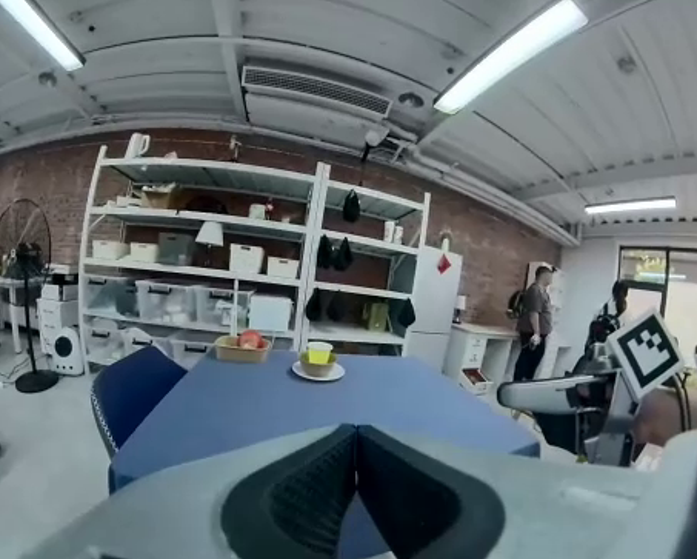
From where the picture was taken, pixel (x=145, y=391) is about 0.44 m away.
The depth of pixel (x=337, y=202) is 2.34 m.
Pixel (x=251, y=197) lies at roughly 2.29 m from the camera.
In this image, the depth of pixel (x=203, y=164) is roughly 1.60 m.
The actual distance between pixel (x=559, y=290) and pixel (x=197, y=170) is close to 5.44 m.
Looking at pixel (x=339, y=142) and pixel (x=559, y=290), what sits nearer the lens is pixel (x=339, y=142).
